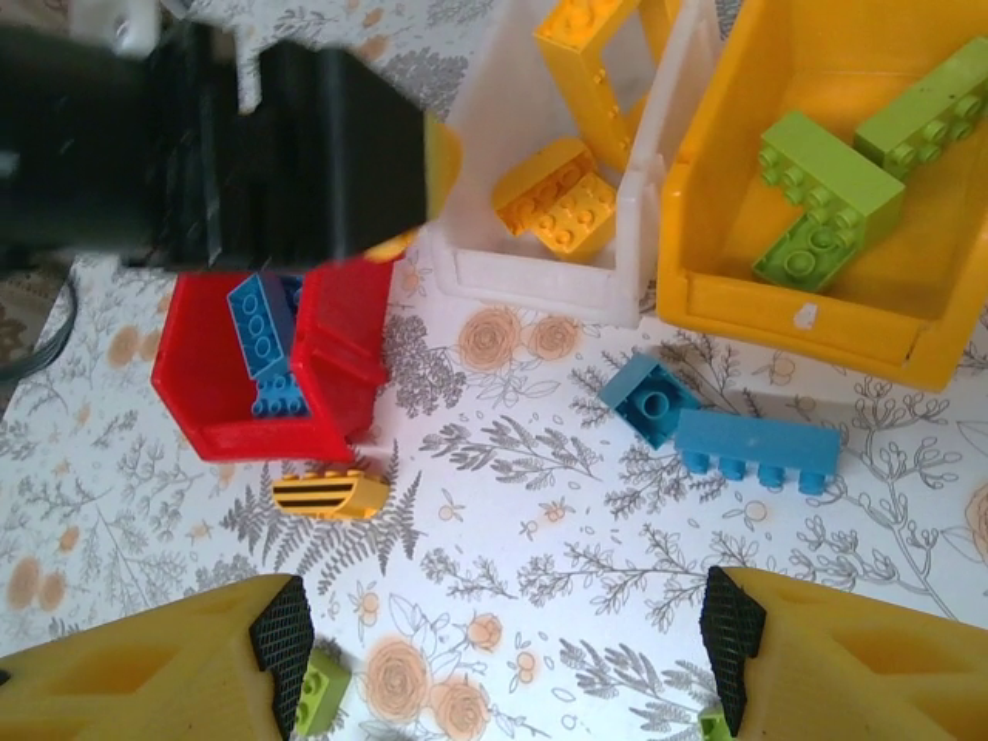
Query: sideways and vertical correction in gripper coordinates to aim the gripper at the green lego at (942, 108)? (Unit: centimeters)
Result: right: 19.3 centimeters / up: 6.5 centimeters
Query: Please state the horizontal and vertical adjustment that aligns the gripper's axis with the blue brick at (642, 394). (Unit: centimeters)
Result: right: 6.9 centimeters / down: 6.0 centimeters
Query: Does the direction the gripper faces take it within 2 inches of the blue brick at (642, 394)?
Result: nope
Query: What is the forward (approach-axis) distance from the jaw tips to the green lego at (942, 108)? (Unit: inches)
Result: 8.3 inches
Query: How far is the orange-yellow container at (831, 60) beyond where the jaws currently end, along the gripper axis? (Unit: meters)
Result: 0.275 meters
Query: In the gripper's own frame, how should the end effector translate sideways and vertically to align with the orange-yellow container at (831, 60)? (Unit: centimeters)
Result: right: 17.3 centimeters / up: 8.6 centimeters
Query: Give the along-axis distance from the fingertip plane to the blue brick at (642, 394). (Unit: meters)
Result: 0.184 meters
